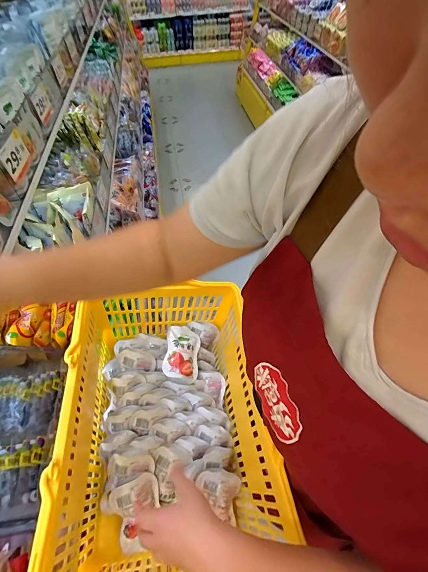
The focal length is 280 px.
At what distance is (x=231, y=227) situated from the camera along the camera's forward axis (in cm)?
29.1

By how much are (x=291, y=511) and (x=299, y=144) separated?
1.457 ft

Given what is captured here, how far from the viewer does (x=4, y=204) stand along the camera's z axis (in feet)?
1.36

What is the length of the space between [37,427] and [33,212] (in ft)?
1.66

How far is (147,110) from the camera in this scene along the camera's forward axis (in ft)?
6.25

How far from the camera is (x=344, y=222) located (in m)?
0.21

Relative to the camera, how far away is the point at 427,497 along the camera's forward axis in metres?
0.19

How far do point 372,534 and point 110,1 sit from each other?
2760mm

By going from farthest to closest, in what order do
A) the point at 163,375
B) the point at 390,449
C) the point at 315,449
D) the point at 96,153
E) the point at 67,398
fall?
the point at 96,153 → the point at 163,375 → the point at 67,398 → the point at 315,449 → the point at 390,449

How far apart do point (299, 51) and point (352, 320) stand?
2.53 meters

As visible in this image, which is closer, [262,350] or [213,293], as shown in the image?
[262,350]

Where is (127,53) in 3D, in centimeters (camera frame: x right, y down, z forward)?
(-67.1, -179.8, 199.4)

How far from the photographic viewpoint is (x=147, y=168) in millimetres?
1643

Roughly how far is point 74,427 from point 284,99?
2502mm

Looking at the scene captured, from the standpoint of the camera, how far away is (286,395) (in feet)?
0.88

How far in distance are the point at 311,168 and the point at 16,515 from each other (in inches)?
21.81

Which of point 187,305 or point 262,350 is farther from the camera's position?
point 187,305

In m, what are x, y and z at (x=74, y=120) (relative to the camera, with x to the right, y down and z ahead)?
(-0.456, -0.539, 0.844)

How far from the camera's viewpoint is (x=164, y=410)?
569mm

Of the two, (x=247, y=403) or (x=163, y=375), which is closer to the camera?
(x=247, y=403)

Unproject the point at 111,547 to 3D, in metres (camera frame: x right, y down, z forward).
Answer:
(-0.179, 0.450, 0.506)

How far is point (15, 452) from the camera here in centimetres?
41.8

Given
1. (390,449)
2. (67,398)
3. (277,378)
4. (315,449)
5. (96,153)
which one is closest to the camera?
(390,449)
